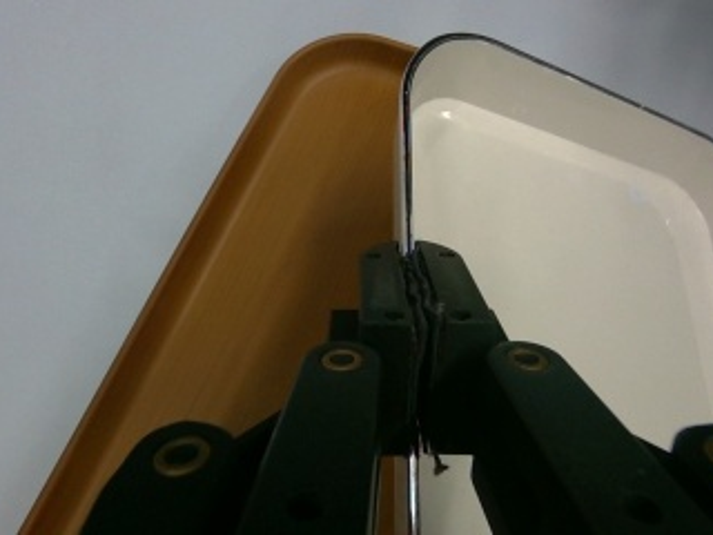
> Is it the case that point <642, 41> is closer to the camera than point <700, 150>? (yes/no)
No.
> Next: point <174, 284> or point <228, 123>, which is closer to the camera?
point <174, 284>
> Could you estimate how far point <388, 34> is from the camera (cm)? No need to be exact. Number only.
22
> How far apart, point to point, are point <700, 150> and point <228, 123> (cm)? No need to be exact. Number only.
19
> I want to know how far point <591, 297> is from the camera. Give it in cm. No need to be exact. Number only.
17
> Say the depth of point <210, 366>. Give it in cm. No need to be exact. Number only.
17
> Judging from the image, how far is point <642, 41> from point <388, 34> (cm)? No need to be exact. Number only.
12
> Please determine how far apart point <210, 366> and point <174, 284> are. Give it in cm. No need to be exact. Number only.
3
